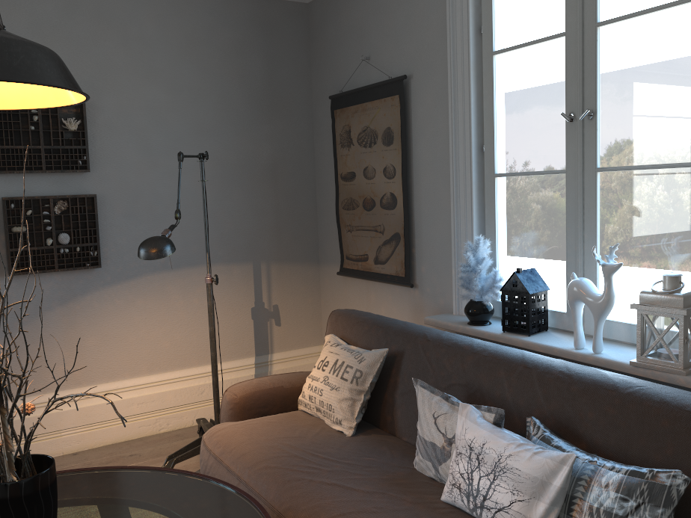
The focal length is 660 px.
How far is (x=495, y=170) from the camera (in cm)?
311

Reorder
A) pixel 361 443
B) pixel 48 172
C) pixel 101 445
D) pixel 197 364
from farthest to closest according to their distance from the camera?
pixel 197 364 > pixel 101 445 > pixel 48 172 > pixel 361 443

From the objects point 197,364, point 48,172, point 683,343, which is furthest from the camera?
point 197,364

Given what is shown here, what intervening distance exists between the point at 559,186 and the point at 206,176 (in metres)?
2.20

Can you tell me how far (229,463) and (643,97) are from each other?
6.84ft

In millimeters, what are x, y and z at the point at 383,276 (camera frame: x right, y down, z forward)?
(219, 104, 3838)

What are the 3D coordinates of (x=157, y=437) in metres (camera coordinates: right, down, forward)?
(-1.11, 1.06, 3.94)

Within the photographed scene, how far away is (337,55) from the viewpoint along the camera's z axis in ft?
13.5

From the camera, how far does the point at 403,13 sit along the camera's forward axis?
11.6ft

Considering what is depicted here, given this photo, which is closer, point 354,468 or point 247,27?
point 354,468

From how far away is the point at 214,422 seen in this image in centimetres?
363

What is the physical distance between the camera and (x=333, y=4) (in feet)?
13.5

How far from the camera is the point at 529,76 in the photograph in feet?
9.45

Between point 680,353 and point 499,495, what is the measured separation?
0.83 m

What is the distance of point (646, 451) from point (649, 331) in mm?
594

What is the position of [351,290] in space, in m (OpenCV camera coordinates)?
(0.04, 0.20, 4.23)

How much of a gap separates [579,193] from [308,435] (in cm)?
147

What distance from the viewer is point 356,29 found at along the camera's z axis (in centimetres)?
392

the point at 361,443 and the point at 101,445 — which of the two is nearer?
the point at 361,443

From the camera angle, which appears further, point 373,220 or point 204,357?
point 204,357

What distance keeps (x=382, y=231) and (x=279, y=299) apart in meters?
0.99

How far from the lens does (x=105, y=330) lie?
384 centimetres

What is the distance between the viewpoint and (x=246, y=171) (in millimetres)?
4229
